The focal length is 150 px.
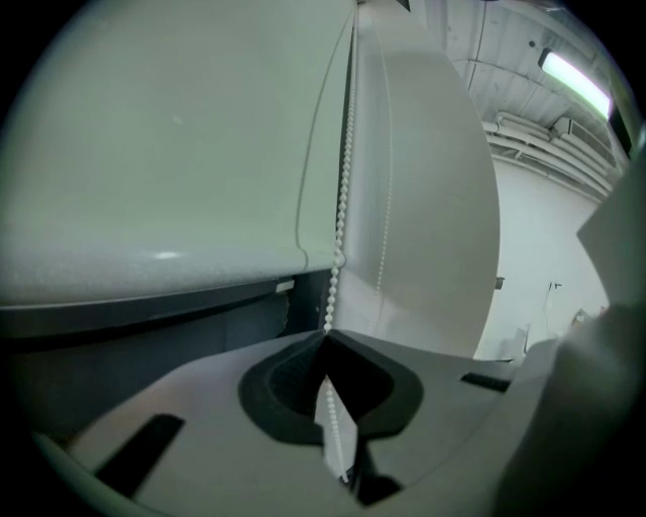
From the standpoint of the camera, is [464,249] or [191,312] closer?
[191,312]

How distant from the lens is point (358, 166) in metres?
0.210

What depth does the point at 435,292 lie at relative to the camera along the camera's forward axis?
17.0 cm

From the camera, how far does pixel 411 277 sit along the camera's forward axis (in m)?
0.183

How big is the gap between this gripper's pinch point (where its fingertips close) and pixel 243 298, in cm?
8.3

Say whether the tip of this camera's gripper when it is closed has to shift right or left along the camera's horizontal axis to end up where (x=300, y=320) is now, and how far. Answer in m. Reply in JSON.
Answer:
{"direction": "left", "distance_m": 0.041}

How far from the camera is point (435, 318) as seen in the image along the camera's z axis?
0.554ft

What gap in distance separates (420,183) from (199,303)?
27.2 cm

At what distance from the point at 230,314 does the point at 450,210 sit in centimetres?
28.2

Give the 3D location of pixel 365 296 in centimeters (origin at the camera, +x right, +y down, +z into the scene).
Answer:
(6.0, 5.5, 20.8)

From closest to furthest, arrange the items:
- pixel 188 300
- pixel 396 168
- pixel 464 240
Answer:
pixel 188 300 → pixel 464 240 → pixel 396 168

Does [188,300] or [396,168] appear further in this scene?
[396,168]

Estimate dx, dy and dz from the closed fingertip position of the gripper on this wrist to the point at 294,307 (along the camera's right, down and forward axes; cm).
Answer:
(-5.0, 1.9, 10.1)

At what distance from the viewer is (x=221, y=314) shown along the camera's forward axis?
0.120 m

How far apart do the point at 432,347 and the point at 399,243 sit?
0.156 meters

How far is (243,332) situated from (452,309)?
25.8cm

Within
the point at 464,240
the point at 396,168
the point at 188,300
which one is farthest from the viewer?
the point at 396,168

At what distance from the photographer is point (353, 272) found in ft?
0.706

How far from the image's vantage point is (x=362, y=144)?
206 mm

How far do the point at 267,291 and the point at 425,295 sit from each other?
19.4 centimetres

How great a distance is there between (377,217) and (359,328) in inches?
6.42

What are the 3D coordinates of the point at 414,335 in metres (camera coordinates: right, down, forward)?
(0.127, 0.109, 0.180)

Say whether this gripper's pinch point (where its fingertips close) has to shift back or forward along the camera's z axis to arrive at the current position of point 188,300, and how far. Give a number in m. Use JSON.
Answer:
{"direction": "back", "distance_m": 0.028}

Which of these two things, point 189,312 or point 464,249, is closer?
point 189,312

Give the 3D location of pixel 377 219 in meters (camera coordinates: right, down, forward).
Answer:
(0.074, -0.053, 0.202)

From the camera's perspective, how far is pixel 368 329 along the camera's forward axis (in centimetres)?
20.6

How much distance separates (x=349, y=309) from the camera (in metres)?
0.217
